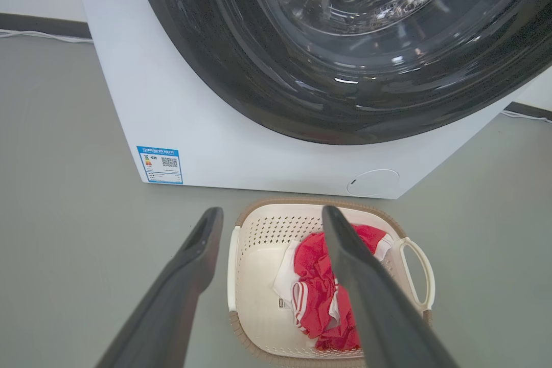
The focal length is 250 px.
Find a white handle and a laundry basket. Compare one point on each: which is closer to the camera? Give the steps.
White handle: pixel (237, 228), depth ~ 36.4 cm
Laundry basket: pixel (278, 220), depth ~ 45.2 cm
Depths: 36.4 < 45.2
Closer: white handle
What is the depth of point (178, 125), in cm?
38.3
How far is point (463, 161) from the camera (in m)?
0.81
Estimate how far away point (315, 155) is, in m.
0.45
